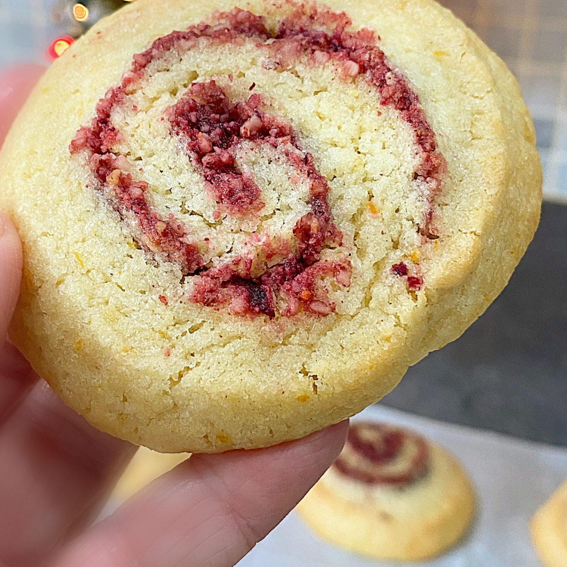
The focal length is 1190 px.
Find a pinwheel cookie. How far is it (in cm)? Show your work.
Pixel: (259, 204)
Endpoints: (12, 327), (512, 80)
Apparent size = √((512 - 12)² + (327 - 80)²) = 558 px
Physical size ≈ 6.2 cm
Distance from the camera = focal length · physical size / apparent size = 1190 · 6.2 / 558 = 13.2 cm
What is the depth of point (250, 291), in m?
0.129
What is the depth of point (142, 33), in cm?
14.6
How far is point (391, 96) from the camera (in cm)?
13.4
